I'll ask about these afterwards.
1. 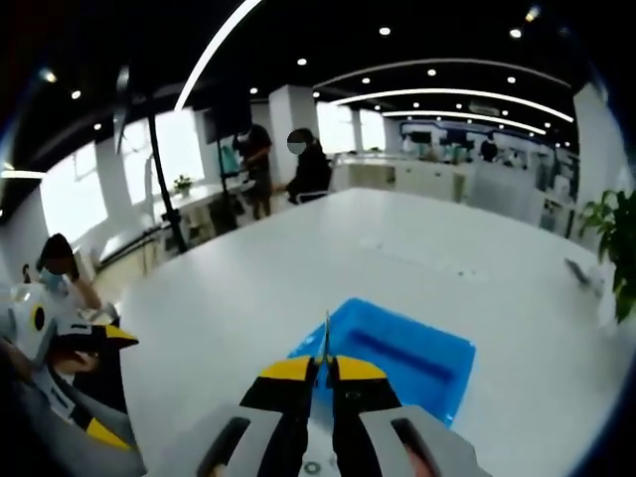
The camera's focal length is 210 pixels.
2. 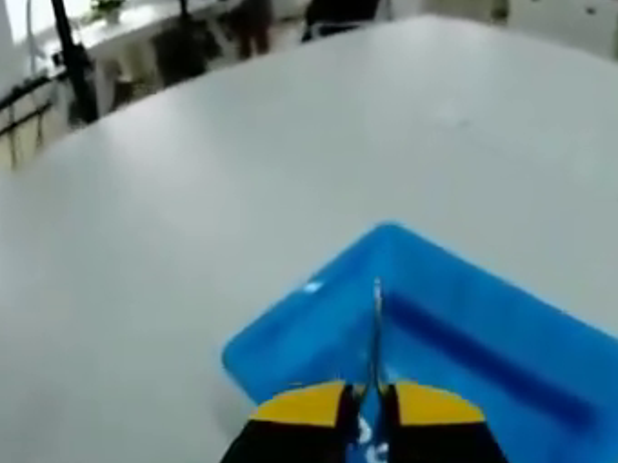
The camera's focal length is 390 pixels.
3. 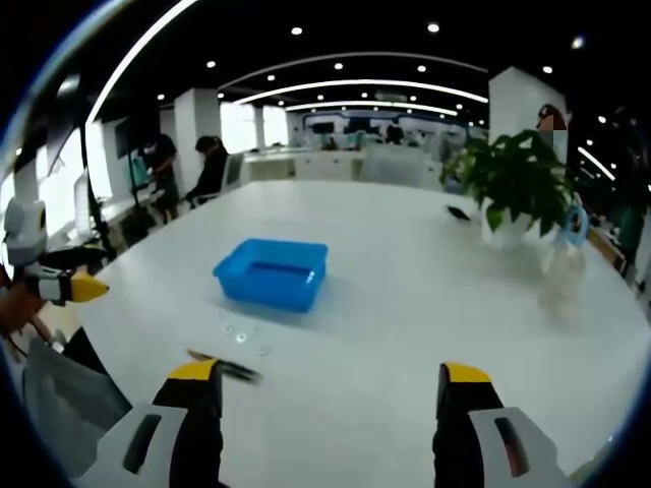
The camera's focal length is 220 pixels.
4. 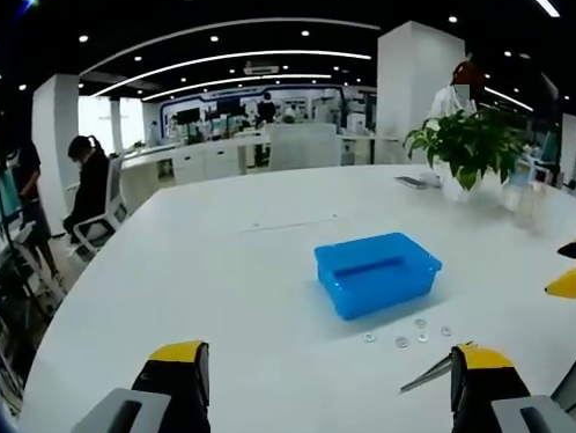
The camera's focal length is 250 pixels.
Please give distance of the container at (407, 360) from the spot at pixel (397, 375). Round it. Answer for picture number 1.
1 inch

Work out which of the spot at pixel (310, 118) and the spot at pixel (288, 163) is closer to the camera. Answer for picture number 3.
the spot at pixel (288, 163)

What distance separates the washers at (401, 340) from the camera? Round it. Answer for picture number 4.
10 inches

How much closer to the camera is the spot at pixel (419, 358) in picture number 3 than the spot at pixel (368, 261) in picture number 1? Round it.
8 inches

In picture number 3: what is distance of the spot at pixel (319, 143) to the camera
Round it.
180 inches

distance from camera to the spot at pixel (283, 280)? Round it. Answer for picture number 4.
16 inches

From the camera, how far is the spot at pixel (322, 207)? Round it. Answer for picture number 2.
13 inches

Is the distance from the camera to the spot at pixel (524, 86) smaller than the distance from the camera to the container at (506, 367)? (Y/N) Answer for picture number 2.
N

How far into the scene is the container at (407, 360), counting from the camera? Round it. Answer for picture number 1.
9 inches

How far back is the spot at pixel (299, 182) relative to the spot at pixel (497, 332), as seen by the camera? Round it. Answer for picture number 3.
32 inches

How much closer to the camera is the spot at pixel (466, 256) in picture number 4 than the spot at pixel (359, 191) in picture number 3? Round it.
20 inches

